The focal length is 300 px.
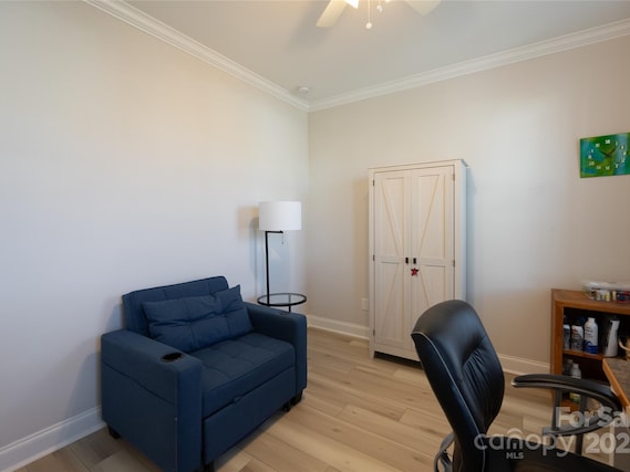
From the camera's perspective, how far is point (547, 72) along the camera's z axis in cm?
249

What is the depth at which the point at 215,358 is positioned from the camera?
6.31 ft

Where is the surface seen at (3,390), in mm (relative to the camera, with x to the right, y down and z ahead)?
(-1671, 832, 1617)

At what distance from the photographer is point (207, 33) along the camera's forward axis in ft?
7.73

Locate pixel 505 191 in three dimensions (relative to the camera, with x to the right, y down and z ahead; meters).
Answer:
(1.69, -0.39, 2.66)

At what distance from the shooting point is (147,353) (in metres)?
1.62

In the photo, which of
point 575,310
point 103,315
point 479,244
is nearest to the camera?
point 103,315

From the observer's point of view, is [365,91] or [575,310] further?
[365,91]

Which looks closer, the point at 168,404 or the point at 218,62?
the point at 168,404

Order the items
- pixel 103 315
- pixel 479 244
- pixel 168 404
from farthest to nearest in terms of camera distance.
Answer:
1. pixel 479 244
2. pixel 103 315
3. pixel 168 404

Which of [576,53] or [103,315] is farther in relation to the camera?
[576,53]

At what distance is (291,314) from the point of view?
2.26 m

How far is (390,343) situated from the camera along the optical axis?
2889mm

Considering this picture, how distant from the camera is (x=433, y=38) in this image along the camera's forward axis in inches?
94.4

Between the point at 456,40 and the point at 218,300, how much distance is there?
9.21ft

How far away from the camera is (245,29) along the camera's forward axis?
230 cm

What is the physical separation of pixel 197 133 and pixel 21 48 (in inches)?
43.3

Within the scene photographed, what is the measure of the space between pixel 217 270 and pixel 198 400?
53.8 inches

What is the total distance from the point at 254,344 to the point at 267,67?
8.17 feet

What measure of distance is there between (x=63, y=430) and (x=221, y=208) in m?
1.84

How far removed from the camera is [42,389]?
1.75 m

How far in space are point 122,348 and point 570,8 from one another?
3.64 meters

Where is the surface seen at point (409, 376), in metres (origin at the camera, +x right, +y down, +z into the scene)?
(0.83, 1.23, 2.63)
